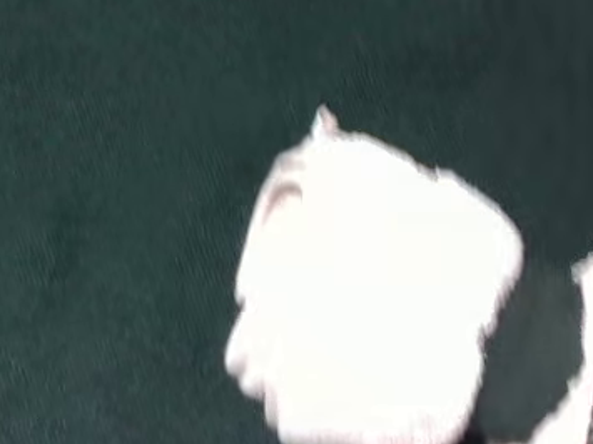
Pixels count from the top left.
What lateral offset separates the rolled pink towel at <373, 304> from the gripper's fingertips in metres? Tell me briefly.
I'd say 0.060 meters right.
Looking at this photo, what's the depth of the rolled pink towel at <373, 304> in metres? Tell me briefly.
Estimated at 0.298 meters.
